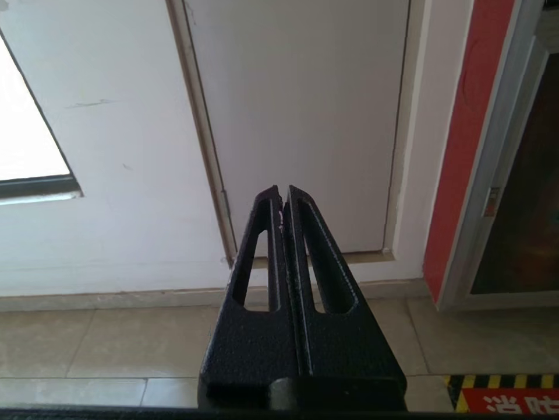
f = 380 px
| 3D distance between the tiled floor @ (50, 350) and the point at (131, 111) | 39.1 inches |
| front-most of the point at (430, 173), the tiled floor @ (50, 350) | the point at (430, 173) |
| the point at (0, 202) camera distance | 46.4 inches |
